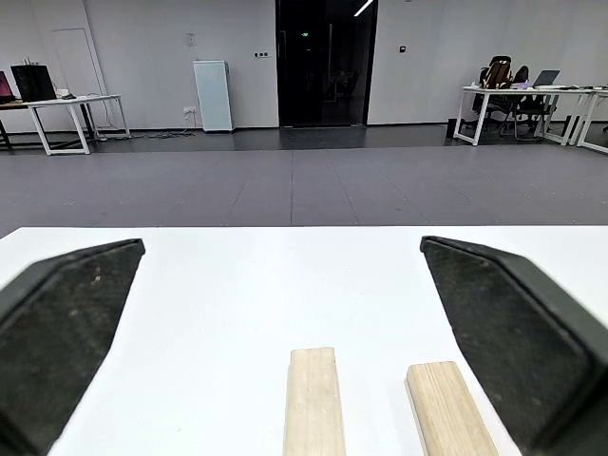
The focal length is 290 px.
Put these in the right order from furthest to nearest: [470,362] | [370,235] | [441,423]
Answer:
[370,235]
[441,423]
[470,362]

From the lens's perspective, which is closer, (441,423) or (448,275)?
(448,275)

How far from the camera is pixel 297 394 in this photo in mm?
217

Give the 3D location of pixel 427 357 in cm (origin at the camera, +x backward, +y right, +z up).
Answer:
(-26.3, 11.4, -10.7)

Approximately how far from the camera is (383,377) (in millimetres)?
245

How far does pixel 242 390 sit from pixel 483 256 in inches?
8.98

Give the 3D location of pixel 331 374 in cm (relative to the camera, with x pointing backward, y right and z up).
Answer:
(-23.1, 2.3, -10.7)

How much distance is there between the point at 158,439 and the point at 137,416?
28mm

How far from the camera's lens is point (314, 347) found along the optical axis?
27.7 centimetres

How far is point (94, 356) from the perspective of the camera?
0.074 metres

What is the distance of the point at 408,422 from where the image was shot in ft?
0.694

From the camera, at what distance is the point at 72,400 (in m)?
0.066

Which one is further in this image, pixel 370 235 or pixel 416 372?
pixel 370 235

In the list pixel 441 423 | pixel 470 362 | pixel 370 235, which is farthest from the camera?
pixel 370 235

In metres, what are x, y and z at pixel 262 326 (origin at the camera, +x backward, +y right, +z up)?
(-0.305, -0.042, -0.091)

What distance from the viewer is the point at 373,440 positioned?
0.201 meters

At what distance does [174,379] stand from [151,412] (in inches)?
1.18

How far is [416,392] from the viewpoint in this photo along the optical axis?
0.219 metres

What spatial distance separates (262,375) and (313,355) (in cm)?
4.8

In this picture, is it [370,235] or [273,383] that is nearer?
[273,383]

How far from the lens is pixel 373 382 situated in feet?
0.794

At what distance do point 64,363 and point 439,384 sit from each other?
23.7 centimetres
